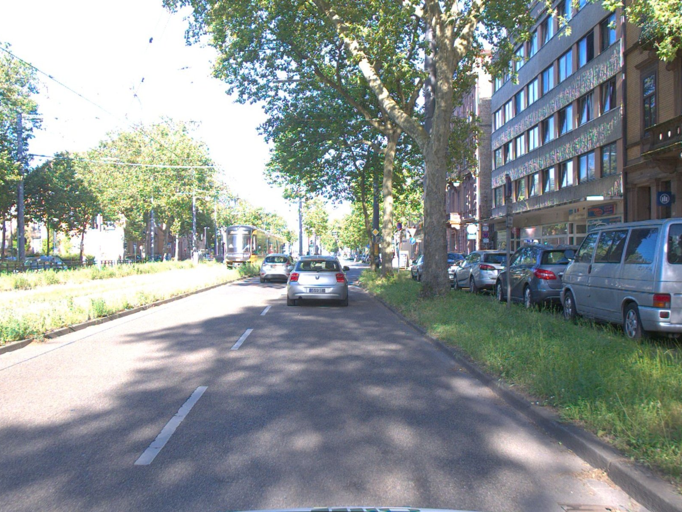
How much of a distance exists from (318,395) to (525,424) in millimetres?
2276

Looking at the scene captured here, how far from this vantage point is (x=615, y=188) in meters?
30.7

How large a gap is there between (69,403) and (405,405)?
3.44m

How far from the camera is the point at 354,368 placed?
946cm

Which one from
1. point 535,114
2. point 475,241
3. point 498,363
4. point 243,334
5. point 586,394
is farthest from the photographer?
point 475,241

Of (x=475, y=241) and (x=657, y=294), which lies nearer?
(x=657, y=294)

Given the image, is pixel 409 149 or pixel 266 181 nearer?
pixel 409 149

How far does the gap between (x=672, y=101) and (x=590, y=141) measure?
7415 mm

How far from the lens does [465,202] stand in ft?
214

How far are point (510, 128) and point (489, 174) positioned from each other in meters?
10.5

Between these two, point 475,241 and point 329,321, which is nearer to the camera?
point 329,321

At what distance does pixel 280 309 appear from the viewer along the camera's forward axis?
62.6 ft

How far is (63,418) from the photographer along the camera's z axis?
21.0 ft

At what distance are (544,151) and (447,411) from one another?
3612cm

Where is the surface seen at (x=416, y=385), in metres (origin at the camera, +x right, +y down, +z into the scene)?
(0.90, 1.48, 8.25)

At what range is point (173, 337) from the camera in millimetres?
12551

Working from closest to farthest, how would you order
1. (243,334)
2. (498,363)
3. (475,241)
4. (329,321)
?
(498,363)
(243,334)
(329,321)
(475,241)

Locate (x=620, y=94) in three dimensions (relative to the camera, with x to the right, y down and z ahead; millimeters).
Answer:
(12162, -6700, 30124)

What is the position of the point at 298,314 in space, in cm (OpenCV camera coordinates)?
(-110, 143, 1769)

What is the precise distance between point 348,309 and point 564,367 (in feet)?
38.3

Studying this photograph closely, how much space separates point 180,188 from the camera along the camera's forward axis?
6101 cm

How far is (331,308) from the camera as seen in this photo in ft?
63.6

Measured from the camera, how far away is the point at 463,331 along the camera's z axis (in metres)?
11.3
